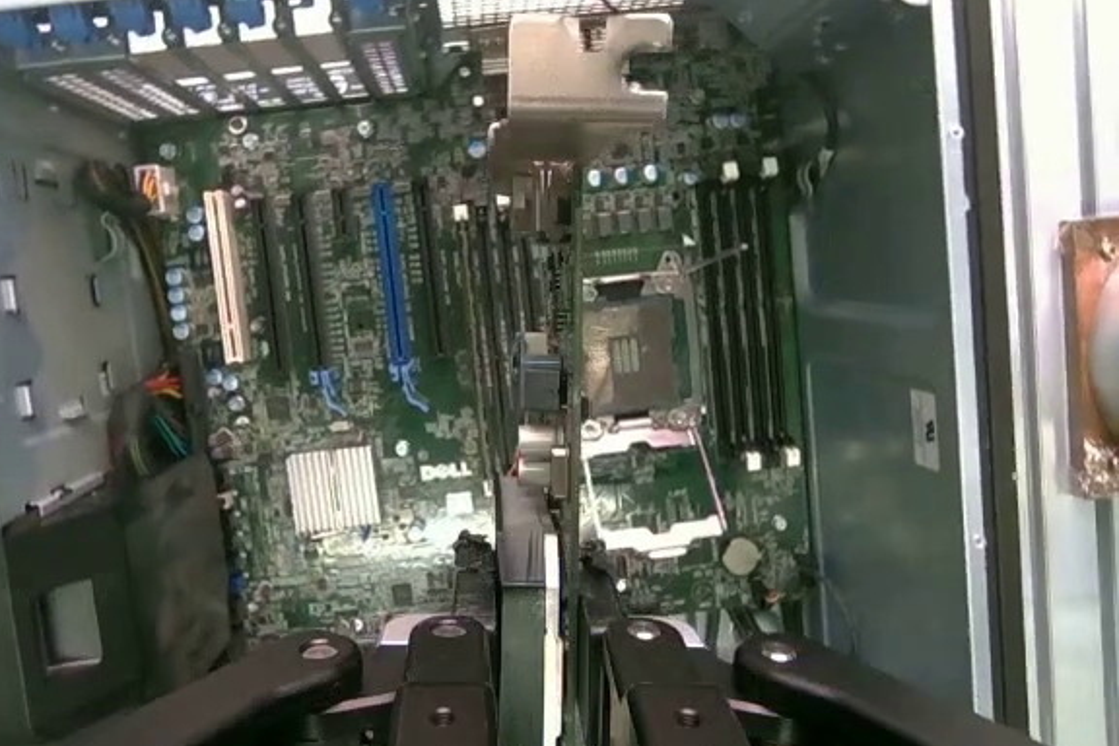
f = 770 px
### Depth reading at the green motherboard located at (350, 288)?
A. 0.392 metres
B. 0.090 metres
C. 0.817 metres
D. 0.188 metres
A

